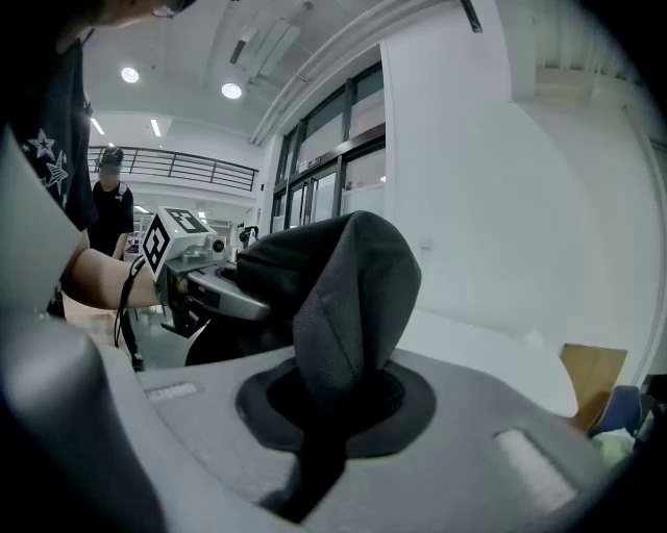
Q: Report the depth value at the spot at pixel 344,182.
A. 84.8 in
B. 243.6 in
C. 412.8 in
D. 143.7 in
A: A. 84.8 in
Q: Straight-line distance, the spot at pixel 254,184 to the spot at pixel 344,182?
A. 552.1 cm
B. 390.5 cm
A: B. 390.5 cm
